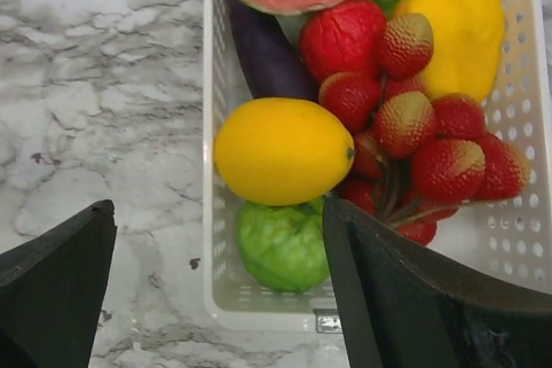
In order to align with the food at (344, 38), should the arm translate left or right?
right

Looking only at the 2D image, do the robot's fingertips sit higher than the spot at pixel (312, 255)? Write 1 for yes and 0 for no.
1

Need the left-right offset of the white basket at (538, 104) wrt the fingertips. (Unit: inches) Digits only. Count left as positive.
-7.5

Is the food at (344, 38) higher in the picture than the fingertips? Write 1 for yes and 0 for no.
1

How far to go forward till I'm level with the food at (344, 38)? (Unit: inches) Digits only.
6.6

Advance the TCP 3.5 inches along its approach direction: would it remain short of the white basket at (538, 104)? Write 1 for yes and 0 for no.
1

